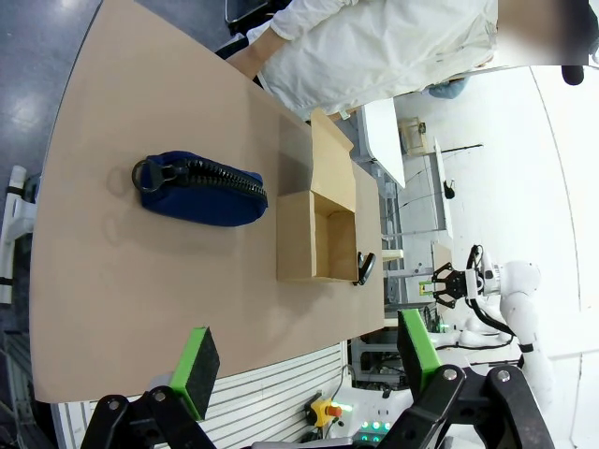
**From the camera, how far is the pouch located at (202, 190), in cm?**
Measured from the camera, the pouch located at (202, 190) is 45.0 cm away.

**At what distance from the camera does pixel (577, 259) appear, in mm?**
Relative to the camera, pixel (577, 259) sits at a depth of 3159 mm.

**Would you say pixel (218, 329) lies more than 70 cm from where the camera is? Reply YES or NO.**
NO

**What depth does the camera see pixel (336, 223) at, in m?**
From the viewpoint of this photo, pixel (336, 223) is 0.920 m away.

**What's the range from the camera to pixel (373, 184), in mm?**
Pixel (373, 184) is at a depth of 1314 mm.

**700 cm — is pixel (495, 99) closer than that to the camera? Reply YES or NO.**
YES

